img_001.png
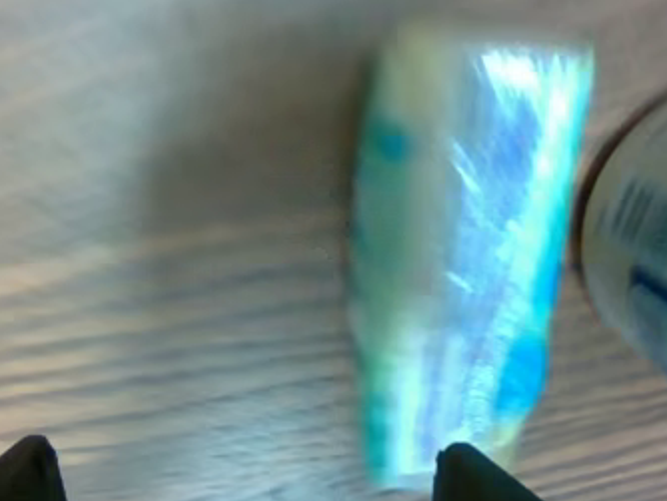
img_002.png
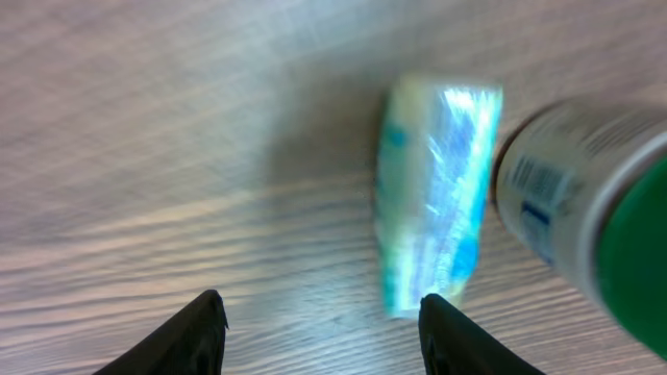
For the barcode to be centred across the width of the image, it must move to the left.
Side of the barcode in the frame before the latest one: right.
